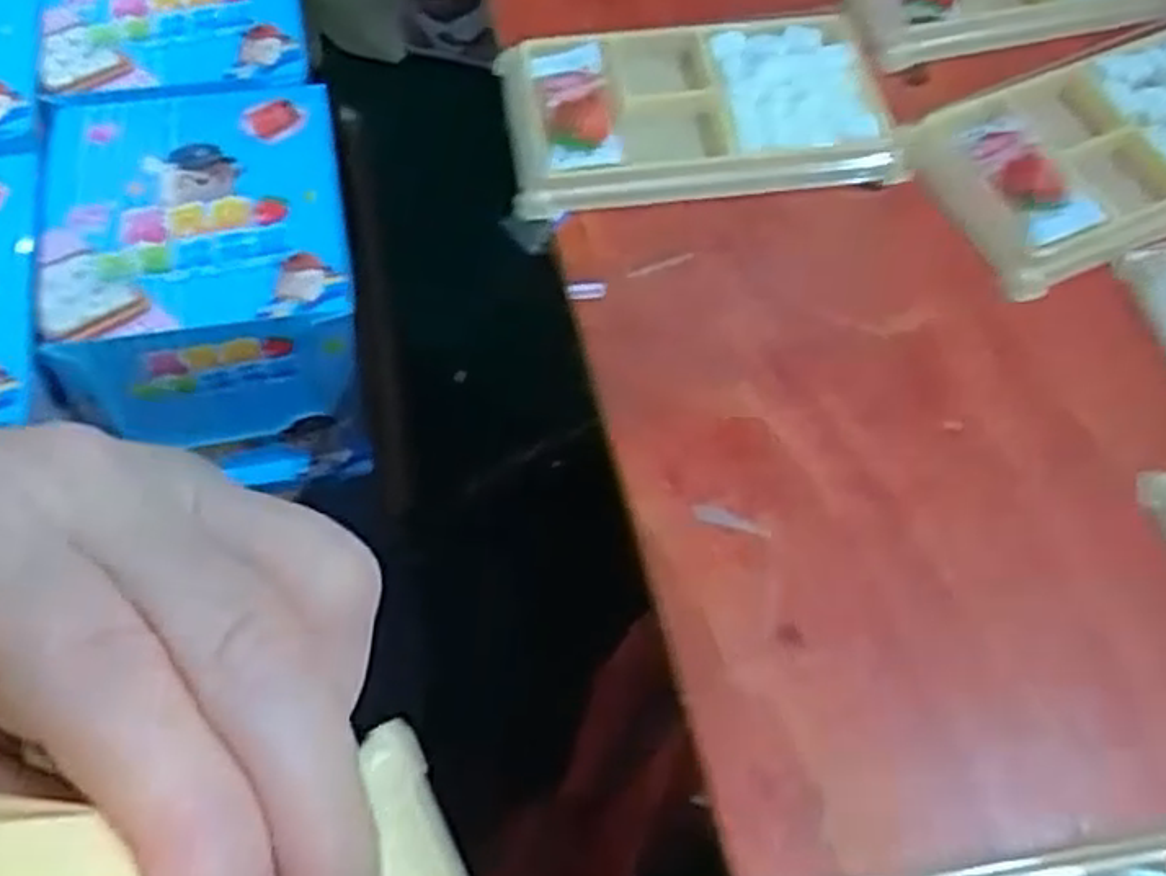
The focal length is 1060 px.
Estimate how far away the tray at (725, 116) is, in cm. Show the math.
Edge pixels: (509, 137), (881, 93)
Physical size ≈ 13.7 cm
Size in the image = √((881 − 509)² + (137 − 93)²) = 375 px
Depth = focal length × physical size ÷ size in the image = 1060 × 13.7 ÷ 375 = 38.7 cm
